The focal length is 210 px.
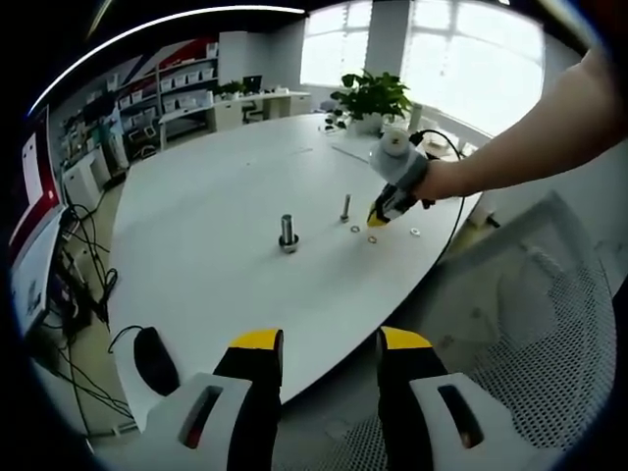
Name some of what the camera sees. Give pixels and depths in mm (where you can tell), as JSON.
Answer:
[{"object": "black mouse", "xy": [152, 361]}, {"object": "small stud", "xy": [345, 209], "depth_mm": 419}, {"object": "mesh chair", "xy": [550, 334]}, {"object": "potted plant", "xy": [368, 98], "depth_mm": 837}, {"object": "washers", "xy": [374, 238], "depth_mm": 404}]

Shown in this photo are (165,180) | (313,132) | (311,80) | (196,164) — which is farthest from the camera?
(311,80)

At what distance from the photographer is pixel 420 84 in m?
2.100

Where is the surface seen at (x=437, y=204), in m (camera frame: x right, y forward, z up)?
(0.317, 0.532, 0.098)

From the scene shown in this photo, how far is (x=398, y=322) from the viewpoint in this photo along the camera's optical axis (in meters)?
0.297

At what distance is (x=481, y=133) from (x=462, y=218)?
2549 millimetres

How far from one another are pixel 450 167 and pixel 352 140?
0.707 meters

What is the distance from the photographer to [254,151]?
0.701 metres

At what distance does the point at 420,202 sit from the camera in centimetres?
52.6

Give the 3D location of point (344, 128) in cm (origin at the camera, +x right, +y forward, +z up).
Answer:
(8.5, 86.5, 51.2)

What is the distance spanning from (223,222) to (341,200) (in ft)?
0.911

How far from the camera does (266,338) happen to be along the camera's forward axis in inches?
3.59

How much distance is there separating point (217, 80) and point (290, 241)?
5636 mm

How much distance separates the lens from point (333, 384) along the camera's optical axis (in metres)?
0.217

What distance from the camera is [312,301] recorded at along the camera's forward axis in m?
0.297

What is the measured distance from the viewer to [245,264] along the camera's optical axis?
1.098 ft

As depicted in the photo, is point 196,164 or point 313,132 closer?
point 196,164

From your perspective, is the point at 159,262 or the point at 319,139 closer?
the point at 159,262
